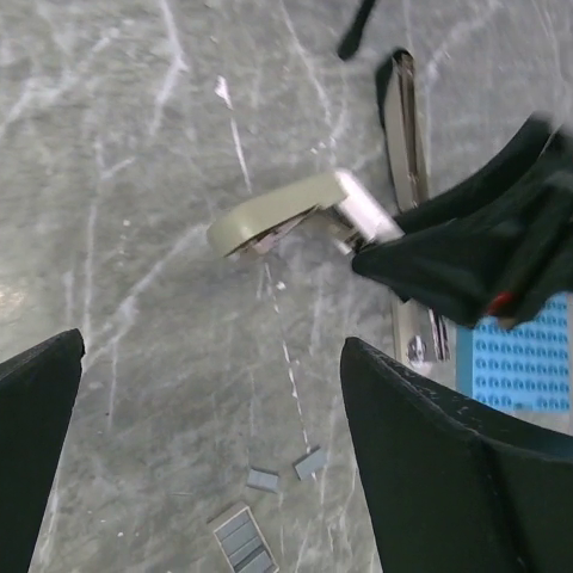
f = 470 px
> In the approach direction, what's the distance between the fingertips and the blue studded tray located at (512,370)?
0.137 metres.
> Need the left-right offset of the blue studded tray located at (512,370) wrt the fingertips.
For the blue studded tray located at (512,370): 0.267 metres right.
